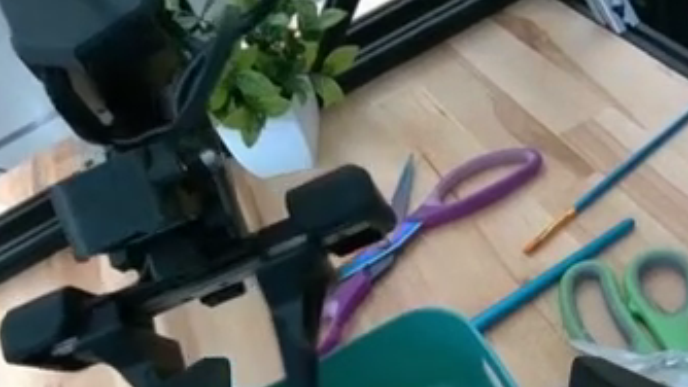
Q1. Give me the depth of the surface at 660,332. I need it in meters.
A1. The z-distance from the camera to the surface at 660,332 is 0.337 m.

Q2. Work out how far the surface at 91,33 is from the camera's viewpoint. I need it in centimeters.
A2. The surface at 91,33 sits 26.5 cm from the camera.

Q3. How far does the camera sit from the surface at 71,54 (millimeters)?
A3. Looking through the camera, the surface at 71,54 is about 266 mm away.

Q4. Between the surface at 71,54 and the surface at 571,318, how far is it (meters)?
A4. The surface at 571,318 and the surface at 71,54 are 0.281 m apart.

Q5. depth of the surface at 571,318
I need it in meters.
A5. In camera coordinates, the surface at 571,318 has a depth of 0.364 m.

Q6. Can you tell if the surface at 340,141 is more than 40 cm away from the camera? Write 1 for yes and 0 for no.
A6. 1

